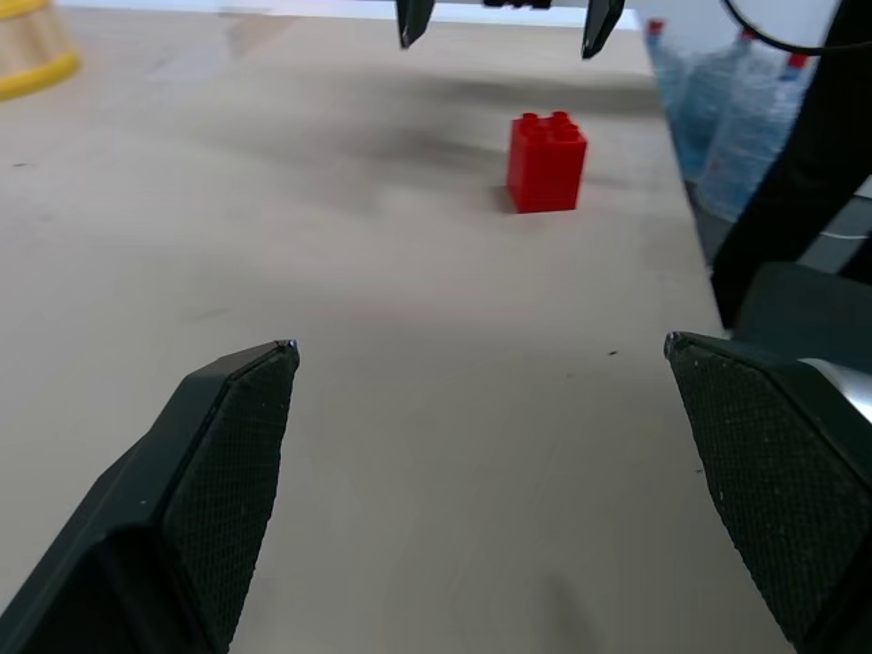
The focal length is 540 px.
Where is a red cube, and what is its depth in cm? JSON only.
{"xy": [549, 146], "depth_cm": 25.3}
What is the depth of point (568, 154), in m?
0.256
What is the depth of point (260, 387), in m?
0.084
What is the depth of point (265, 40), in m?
0.541
